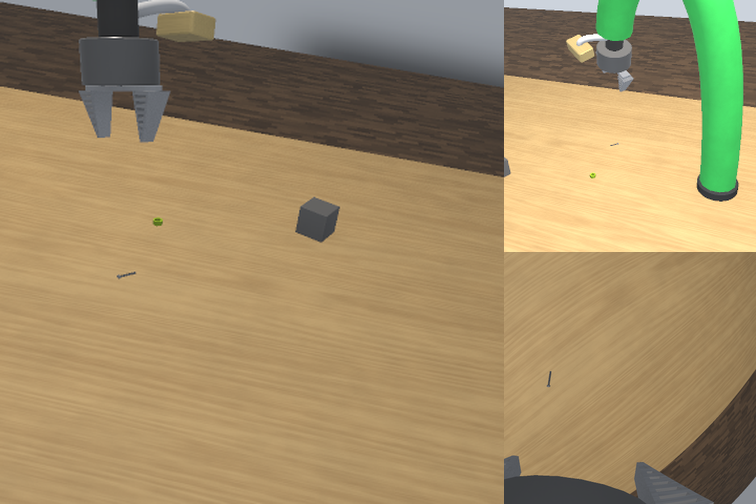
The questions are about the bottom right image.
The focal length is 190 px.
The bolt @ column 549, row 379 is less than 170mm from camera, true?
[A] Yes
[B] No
[B]
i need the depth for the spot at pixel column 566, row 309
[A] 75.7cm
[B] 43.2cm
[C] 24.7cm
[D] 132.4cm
[C]
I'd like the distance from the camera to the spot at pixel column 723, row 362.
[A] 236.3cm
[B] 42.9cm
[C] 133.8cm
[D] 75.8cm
[B]
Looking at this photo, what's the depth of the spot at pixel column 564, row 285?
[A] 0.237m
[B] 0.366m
[A]
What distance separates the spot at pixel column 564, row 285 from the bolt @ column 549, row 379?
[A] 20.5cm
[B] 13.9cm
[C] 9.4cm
[B]
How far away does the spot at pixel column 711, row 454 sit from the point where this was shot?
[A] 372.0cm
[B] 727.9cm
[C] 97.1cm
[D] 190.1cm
[D]
